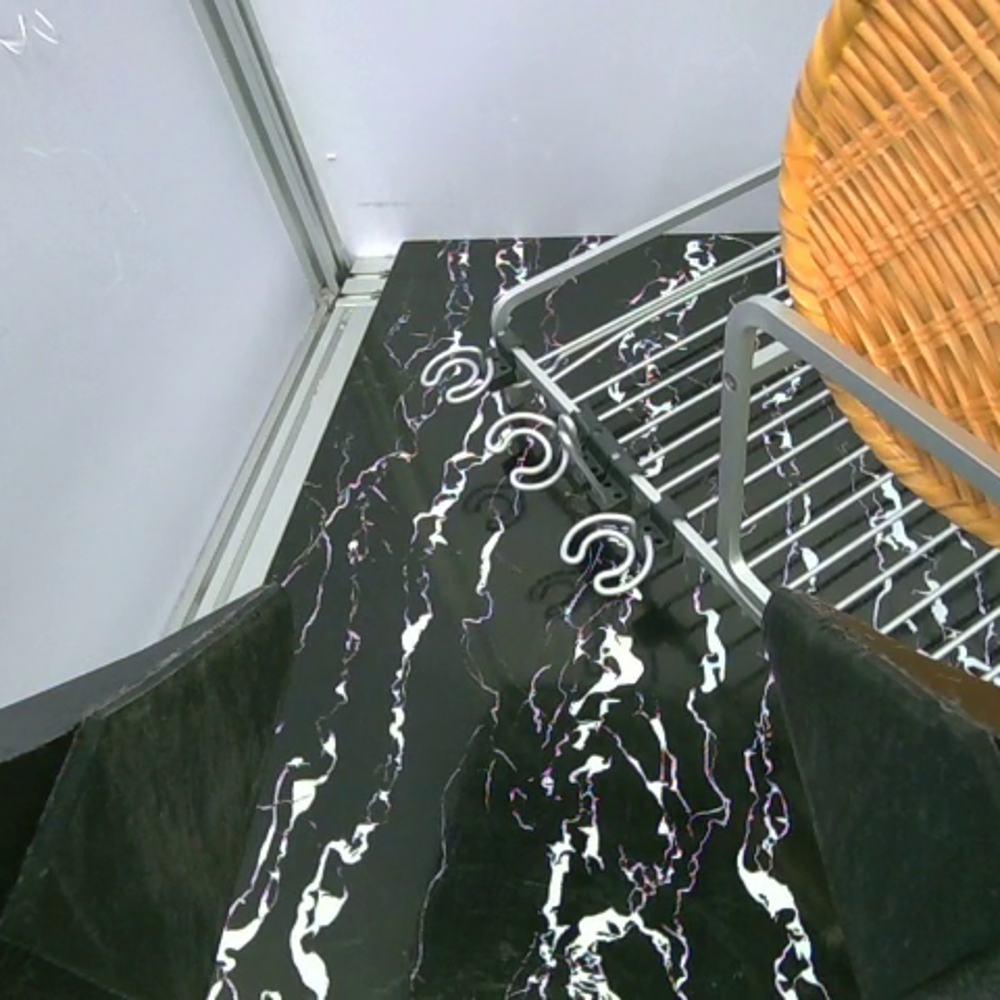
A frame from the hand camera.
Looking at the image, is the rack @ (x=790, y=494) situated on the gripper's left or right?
My answer: right.
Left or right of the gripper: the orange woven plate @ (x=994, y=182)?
Looks like right.
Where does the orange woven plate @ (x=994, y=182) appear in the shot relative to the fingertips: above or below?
In the shot, the orange woven plate @ (x=994, y=182) is above the fingertips.
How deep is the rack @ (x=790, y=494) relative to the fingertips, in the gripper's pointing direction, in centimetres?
The rack @ (x=790, y=494): 26.1 cm.
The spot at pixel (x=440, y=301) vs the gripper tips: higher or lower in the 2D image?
In the 2D image, the spot at pixel (x=440, y=301) appears higher than the gripper tips.
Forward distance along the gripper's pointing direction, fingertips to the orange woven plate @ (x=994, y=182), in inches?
4.7 in ahead.
